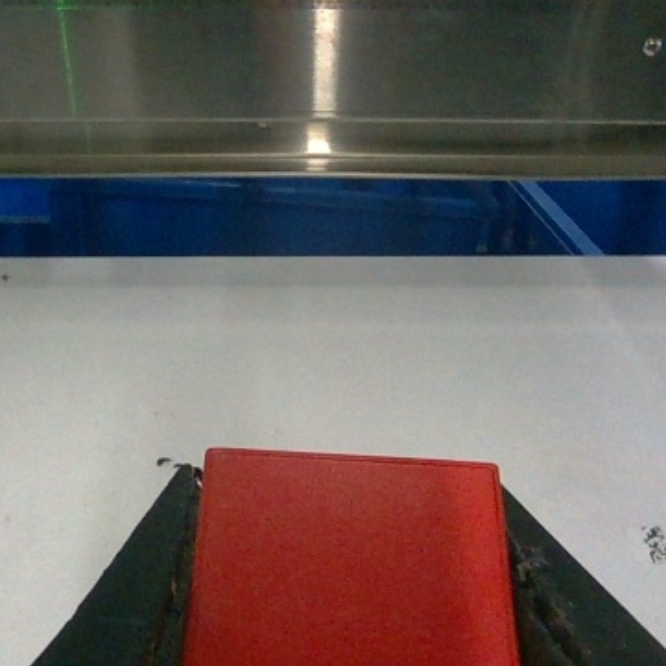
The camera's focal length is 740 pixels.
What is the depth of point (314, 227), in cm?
75.2
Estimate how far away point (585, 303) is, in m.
0.464
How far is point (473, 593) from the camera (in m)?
0.077
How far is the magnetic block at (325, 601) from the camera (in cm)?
7.4
